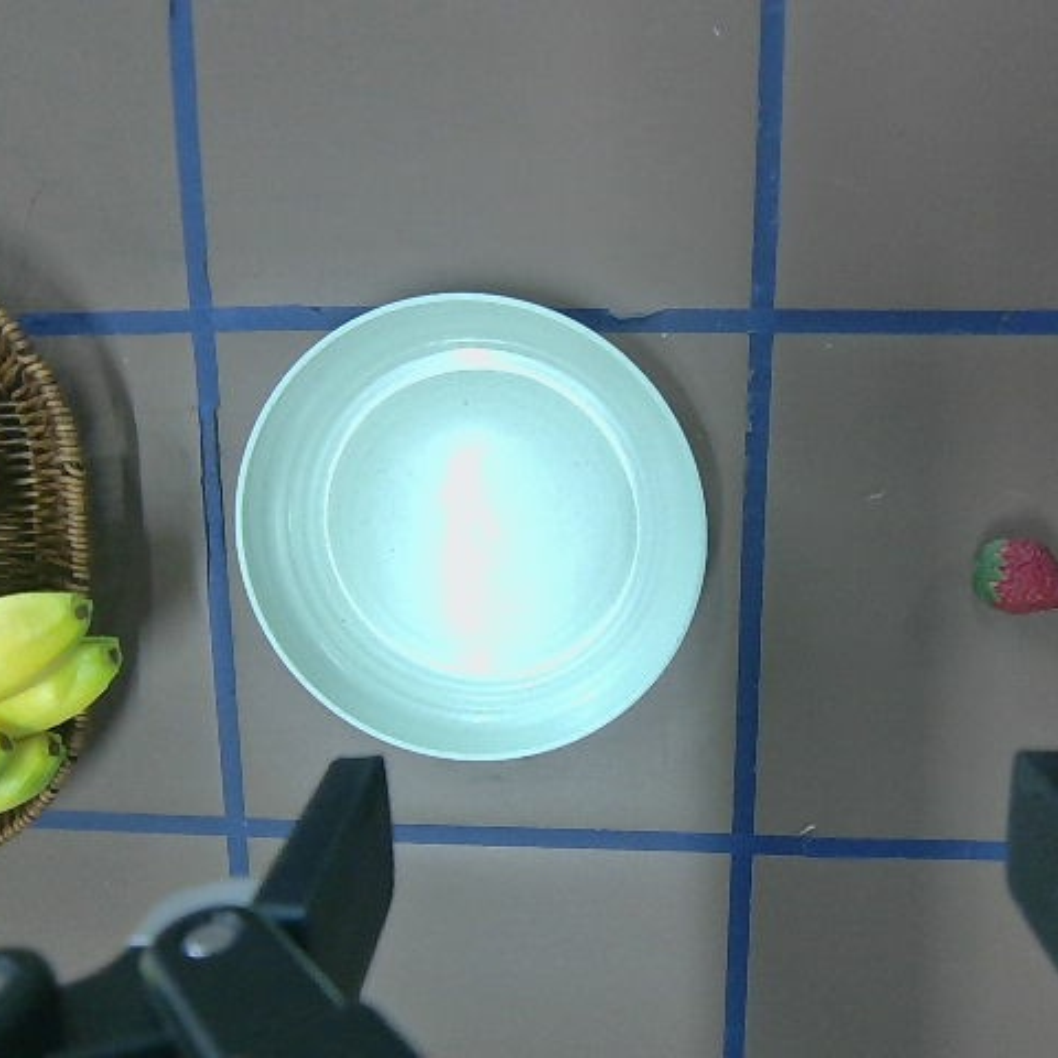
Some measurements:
(1) Give your best guess for how wide the plate is. (in millimeters) Number only.
Solution: 194
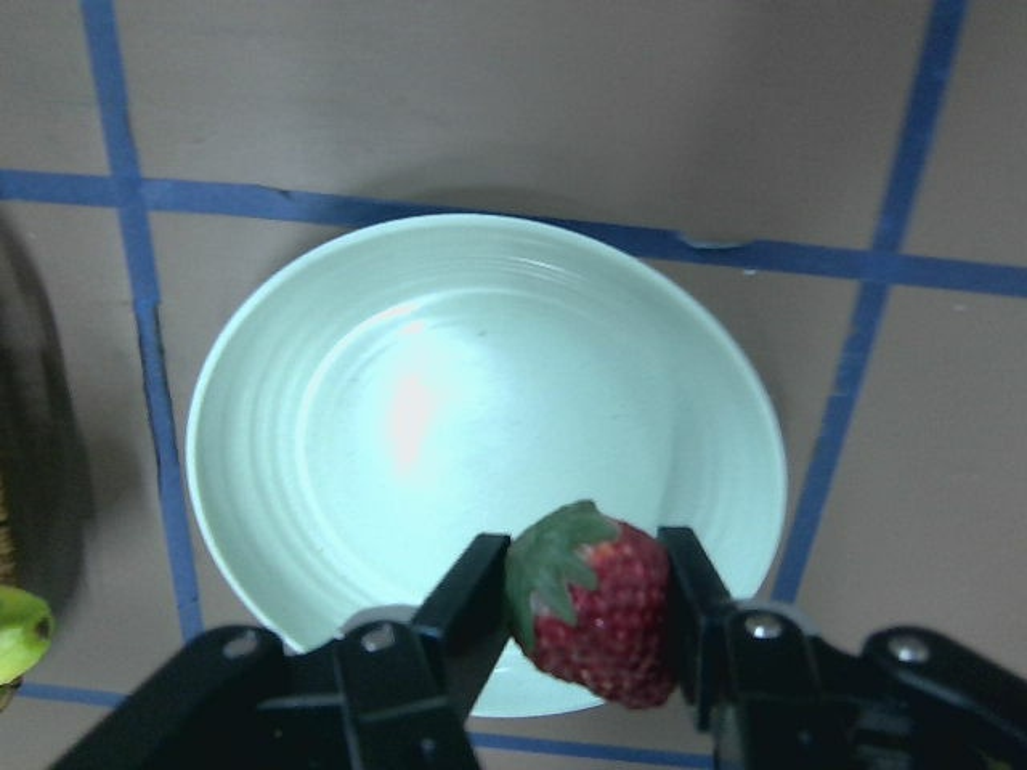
(2) Give your best guess for how wide the strawberry is. (in millimeters) Number only.
Solution: 28
